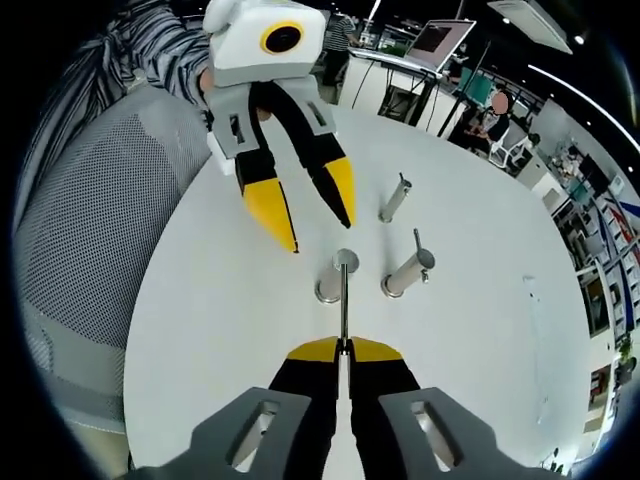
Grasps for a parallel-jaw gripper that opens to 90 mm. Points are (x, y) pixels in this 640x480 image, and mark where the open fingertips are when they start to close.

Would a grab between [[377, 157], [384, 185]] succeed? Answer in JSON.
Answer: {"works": false, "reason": "finger_hits_object"}

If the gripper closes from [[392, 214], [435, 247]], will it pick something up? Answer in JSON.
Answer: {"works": false, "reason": "misses"}

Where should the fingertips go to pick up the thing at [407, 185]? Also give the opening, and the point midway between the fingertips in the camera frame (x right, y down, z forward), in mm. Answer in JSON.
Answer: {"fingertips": [[378, 198], [409, 202]], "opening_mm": 43, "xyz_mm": [72, -53, 241]}

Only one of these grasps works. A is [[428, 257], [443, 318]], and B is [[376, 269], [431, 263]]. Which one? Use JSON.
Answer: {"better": "B", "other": "misses"}

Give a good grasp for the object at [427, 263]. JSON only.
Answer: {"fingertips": [[387, 233], [418, 311]]}

